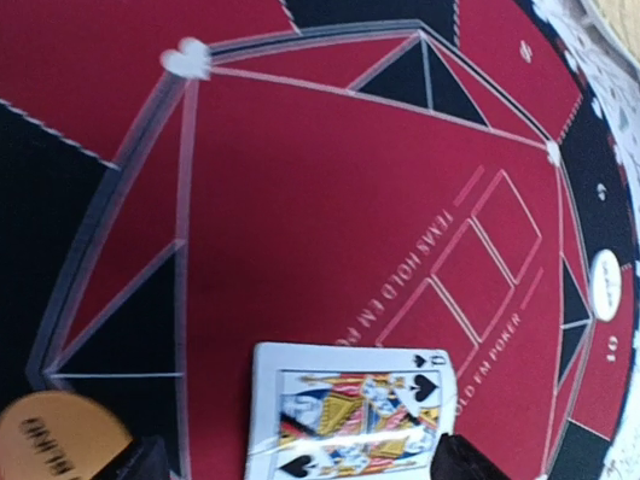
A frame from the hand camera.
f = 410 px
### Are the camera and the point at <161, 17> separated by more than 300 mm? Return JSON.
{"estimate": false}

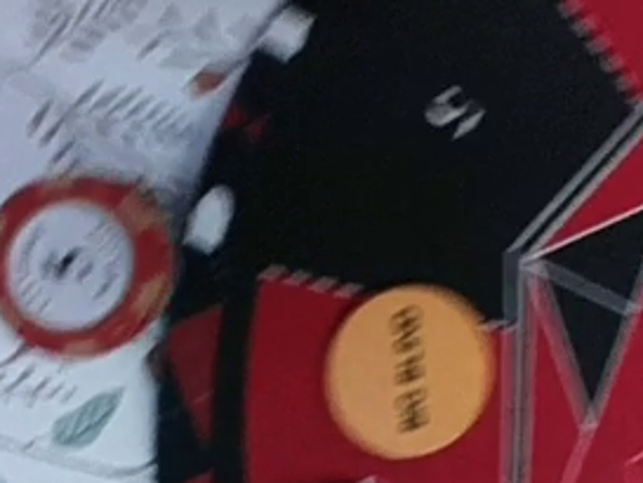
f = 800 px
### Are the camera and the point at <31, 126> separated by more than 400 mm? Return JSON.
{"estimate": false}

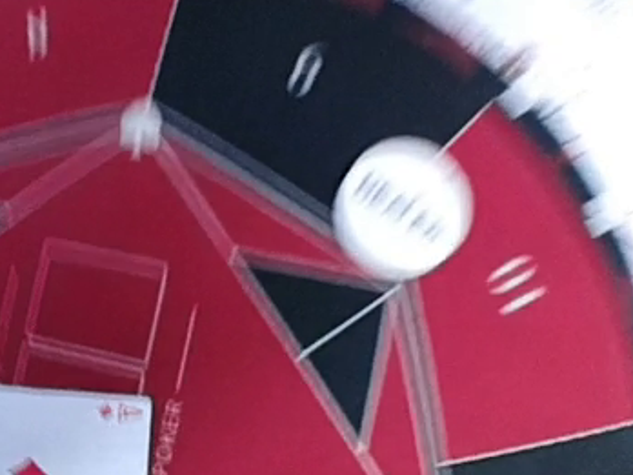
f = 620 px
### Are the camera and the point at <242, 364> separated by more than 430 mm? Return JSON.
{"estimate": false}

